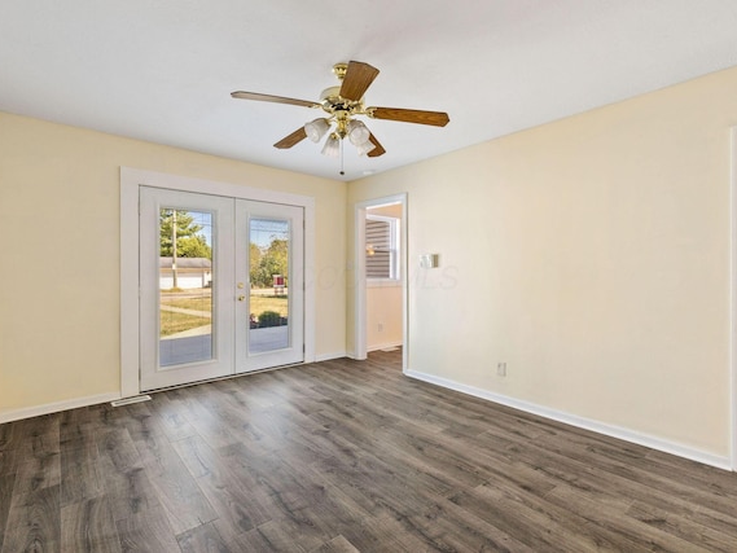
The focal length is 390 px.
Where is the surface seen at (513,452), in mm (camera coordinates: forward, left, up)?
(2696, -1012, -1227)

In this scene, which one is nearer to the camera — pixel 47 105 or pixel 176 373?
pixel 47 105

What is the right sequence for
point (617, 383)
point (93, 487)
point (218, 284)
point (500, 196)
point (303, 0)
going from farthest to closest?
1. point (218, 284)
2. point (500, 196)
3. point (617, 383)
4. point (93, 487)
5. point (303, 0)

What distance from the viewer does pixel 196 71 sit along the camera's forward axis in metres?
2.54

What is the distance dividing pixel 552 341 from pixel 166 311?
3.78m

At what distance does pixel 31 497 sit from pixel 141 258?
2272 mm

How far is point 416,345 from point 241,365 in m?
2.09

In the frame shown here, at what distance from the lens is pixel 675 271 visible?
266 cm

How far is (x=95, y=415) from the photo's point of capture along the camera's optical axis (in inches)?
135

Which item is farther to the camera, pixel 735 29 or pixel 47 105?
pixel 47 105

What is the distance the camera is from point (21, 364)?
3.34m

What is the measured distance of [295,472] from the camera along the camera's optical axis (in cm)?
246

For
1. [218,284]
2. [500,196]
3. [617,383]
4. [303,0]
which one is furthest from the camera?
[218,284]

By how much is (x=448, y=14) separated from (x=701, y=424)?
9.80ft

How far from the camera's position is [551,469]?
8.09 feet

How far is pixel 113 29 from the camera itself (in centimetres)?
211

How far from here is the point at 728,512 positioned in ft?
6.62

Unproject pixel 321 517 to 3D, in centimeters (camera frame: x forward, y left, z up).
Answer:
(202, 24, -125)

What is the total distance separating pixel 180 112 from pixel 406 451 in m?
3.14

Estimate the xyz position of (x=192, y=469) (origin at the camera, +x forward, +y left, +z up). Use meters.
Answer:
(2.50, 1.12, -1.23)

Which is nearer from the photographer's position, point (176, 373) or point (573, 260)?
point (573, 260)

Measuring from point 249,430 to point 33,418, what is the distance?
6.29ft

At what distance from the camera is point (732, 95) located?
2427mm
